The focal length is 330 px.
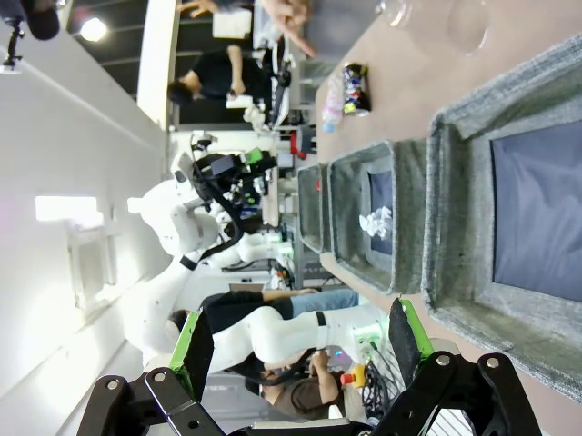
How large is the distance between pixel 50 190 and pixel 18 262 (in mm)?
713

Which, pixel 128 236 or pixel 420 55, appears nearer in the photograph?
pixel 420 55

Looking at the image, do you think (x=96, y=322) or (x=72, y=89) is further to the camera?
(x=96, y=322)

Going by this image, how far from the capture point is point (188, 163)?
678mm

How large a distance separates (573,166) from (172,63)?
6045 mm

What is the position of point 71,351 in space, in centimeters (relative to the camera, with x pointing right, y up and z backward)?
(-173.3, -99.5, -210.7)

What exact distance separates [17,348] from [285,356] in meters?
1.839

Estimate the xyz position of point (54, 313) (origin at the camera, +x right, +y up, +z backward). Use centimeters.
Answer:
(-178.0, -65.8, -200.7)

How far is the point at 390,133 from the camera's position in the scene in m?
0.578

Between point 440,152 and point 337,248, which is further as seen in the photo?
point 337,248

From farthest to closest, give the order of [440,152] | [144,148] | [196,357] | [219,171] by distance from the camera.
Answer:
[144,148] > [219,171] > [440,152] > [196,357]

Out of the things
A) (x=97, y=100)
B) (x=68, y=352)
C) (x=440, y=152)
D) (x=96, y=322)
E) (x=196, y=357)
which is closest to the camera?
(x=196, y=357)

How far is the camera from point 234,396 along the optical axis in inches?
152.47

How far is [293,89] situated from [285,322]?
1.297 meters

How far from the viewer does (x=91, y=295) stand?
2.679 meters

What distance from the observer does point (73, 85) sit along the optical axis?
7.648 ft

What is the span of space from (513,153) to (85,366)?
10.054ft

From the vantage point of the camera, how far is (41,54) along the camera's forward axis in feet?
5.679

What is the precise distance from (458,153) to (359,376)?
35.47 inches

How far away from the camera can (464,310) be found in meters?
0.315

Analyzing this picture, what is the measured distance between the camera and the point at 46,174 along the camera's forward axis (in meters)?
2.081

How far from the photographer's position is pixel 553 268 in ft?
0.764

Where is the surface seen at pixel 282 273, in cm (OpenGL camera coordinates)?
(-5.9, -37.8, -265.7)
